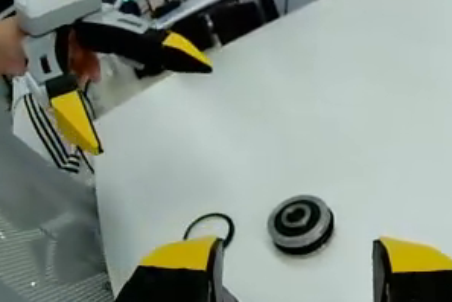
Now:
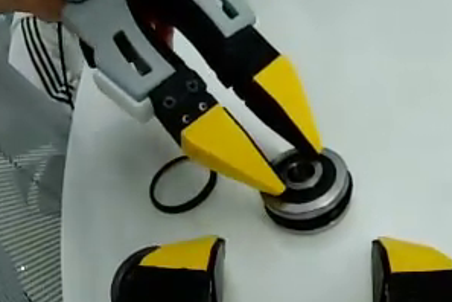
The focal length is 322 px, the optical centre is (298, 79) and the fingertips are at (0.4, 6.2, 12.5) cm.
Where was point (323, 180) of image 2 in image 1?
[312, 218]
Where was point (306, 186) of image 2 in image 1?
[300, 224]
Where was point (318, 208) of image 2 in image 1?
[311, 237]
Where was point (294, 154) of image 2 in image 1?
[289, 203]
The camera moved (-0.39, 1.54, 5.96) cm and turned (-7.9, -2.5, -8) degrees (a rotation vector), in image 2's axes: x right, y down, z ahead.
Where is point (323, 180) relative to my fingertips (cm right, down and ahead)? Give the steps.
Match in image 1: (312, 218)
Lens distortion: too large to triangulate
Depth ≈ 13.6 cm
Right of the camera = (x - centre x) × depth / focal length = (323 - 298) × 13.6 / 322 = 1.1 cm
Down from the camera = (y - centre y) × depth / focal length = (180 - 79) × 13.6 / 322 = 4.3 cm
From the fingertips = (right, down, depth) - fingertips = (1.1, 4.3, 13.6) - (0.4, 6.2, 12.5) = (0.7, -1.9, 1.1) cm
If I closed now, would that point be between the fingertips? maybe
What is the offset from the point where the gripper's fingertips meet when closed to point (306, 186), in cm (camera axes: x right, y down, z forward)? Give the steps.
Match in image 1: (300, 224)
Lens distortion: too large to triangulate
Depth ≈ 13.3 cm
Right of the camera ≈ 0.3 cm
Down from the camera ≈ 4.6 cm
From the fingertips = (right, down, depth) - fingertips = (0.3, 4.6, 13.3) - (0.4, 6.2, 12.5) = (-0.1, -1.6, 0.8) cm
If I closed now, would that point be between the fingertips? maybe
